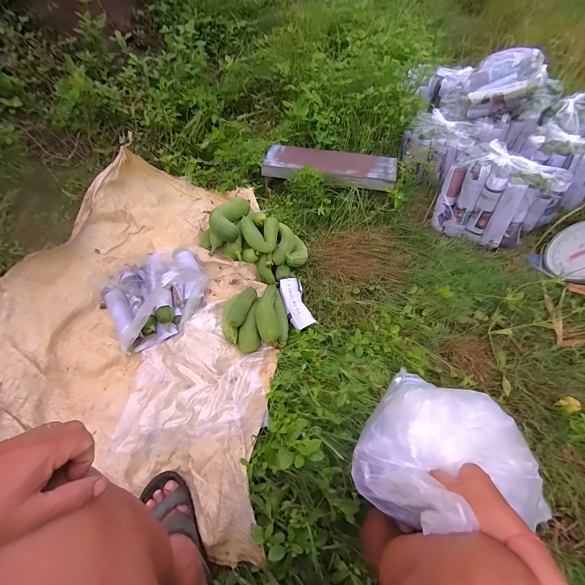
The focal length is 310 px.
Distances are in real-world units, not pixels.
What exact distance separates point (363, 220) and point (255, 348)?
2.094ft

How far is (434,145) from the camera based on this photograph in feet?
4.028

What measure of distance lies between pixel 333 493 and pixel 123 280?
0.796 meters

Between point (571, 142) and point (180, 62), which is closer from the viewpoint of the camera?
point (571, 142)

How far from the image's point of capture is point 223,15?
1840 mm

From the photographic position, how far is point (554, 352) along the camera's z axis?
835mm

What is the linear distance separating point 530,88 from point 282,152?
0.903 metres

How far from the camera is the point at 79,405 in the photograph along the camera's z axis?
0.810 metres

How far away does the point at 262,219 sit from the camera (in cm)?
104.4

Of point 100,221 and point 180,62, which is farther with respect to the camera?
point 180,62

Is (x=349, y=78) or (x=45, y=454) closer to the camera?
(x=45, y=454)

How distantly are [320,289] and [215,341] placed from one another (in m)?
0.358

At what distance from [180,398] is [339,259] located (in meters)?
0.668

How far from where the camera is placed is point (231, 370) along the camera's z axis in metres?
0.822

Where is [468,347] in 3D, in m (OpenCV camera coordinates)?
(0.503, 0.158, 0.895)

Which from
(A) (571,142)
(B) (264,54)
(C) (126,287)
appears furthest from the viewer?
(B) (264,54)

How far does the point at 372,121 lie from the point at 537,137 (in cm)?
59.4

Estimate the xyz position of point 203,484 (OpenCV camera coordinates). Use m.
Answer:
(-0.196, 0.424, 0.694)

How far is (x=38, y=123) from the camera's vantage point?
1122mm

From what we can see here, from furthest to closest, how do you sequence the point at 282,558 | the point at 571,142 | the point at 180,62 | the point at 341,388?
1. the point at 180,62
2. the point at 571,142
3. the point at 341,388
4. the point at 282,558

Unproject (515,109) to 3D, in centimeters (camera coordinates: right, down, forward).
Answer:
(87.9, -72.1, 124.0)

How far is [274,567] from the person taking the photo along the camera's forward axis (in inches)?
23.02

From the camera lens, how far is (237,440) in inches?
28.24
